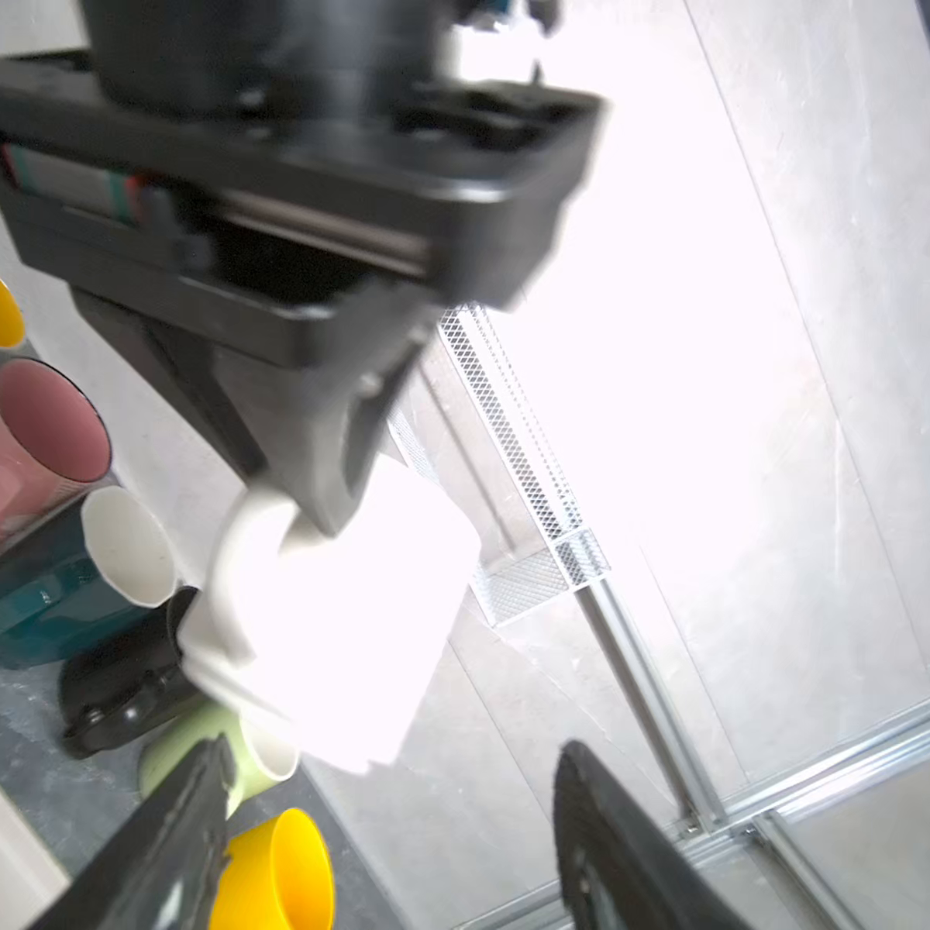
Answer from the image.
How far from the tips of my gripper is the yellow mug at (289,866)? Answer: 39.7cm
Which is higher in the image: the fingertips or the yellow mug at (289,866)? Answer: the fingertips
